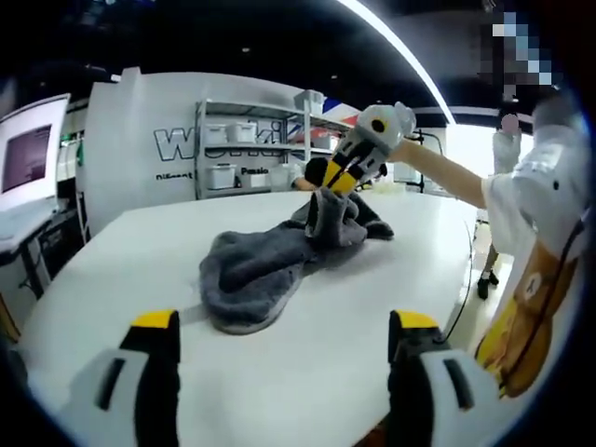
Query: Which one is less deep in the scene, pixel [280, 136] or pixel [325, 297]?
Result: It looks like pixel [325, 297] is nearer.
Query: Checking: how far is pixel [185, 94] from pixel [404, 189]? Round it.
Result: Roughly 2.9 m.
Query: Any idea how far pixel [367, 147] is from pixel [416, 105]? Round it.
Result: approx 5.6 m
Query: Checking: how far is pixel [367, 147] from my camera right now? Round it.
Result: 0.3 m or so.
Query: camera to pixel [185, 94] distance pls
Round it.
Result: Roughly 1.9 m from the viewpoint.
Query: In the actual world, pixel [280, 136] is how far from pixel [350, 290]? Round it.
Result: Just about 3.4 m.
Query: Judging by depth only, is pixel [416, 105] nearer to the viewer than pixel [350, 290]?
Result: no
